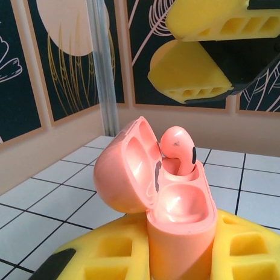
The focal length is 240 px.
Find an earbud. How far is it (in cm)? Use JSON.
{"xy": [179, 148], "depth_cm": 10.2}
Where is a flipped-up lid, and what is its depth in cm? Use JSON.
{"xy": [122, 171], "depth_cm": 7.0}
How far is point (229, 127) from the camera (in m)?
0.744
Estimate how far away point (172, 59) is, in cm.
17.3
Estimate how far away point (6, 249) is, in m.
0.385
